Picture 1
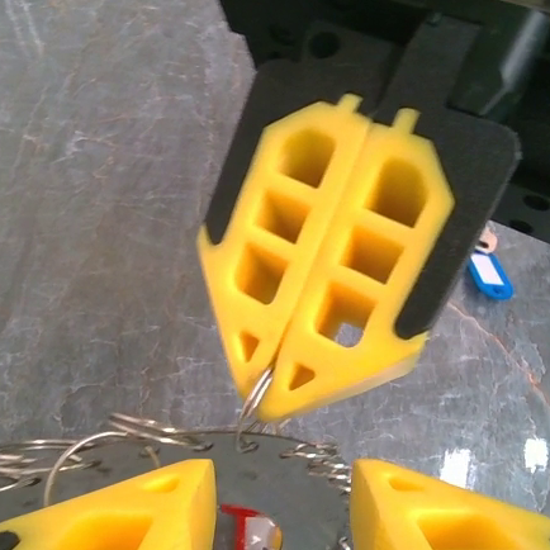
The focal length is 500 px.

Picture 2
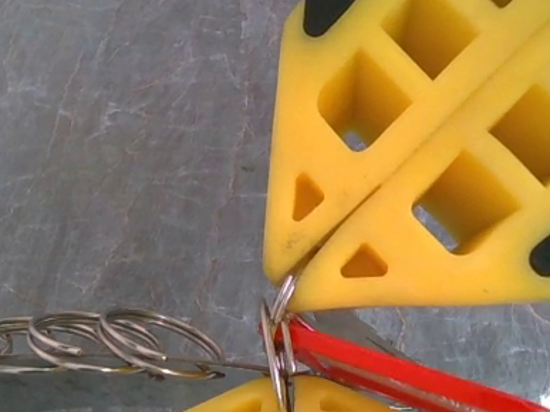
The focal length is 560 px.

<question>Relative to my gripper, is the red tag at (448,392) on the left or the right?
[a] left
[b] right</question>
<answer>[b]</answer>
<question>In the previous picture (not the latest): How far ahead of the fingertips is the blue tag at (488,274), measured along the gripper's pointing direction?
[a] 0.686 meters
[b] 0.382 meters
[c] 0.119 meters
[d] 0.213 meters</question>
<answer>[d]</answer>
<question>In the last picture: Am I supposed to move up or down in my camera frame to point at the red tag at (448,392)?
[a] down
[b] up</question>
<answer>[b]</answer>
